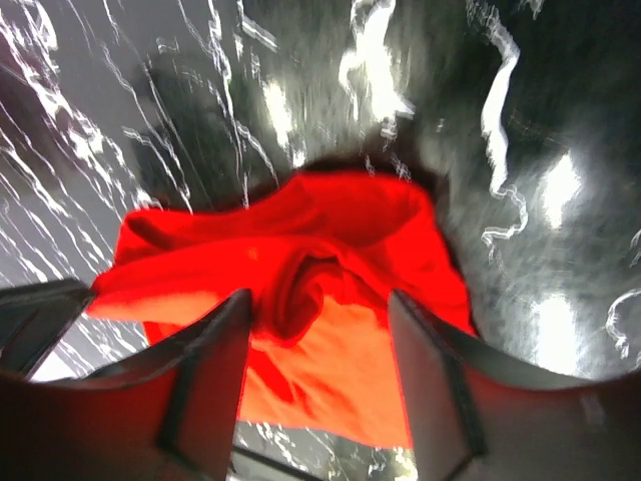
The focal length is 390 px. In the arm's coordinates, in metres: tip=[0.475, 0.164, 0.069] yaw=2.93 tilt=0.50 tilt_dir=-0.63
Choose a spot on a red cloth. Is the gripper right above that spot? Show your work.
Red cloth: pixel (322, 251)
Where the gripper would land: (348, 254)
Gap right in the image ≈ -0.011 m
Gap up in the image ≈ 0.001 m
Image right, in the arm's axes = (cos(yaw), sin(yaw)) = (cos(2.93), sin(2.93)) = (-0.978, 0.210)
Image up, in the arm's axes = (-sin(yaw), cos(yaw)) = (-0.210, -0.978)
Move = gap right · image right + gap up · image up = -0.011 · (-0.978, 0.210) + 0.001 · (-0.210, -0.978) = (0.011, -0.003) m
Target = tip + move = (0.475, 0.164) + (0.011, -0.003) = (0.486, 0.161) m
Distance to move = √(0.011² + (-0.003)²) = 0.011 m
Lined up (within 0.02 m)? 0.011 < 0.02, so yes
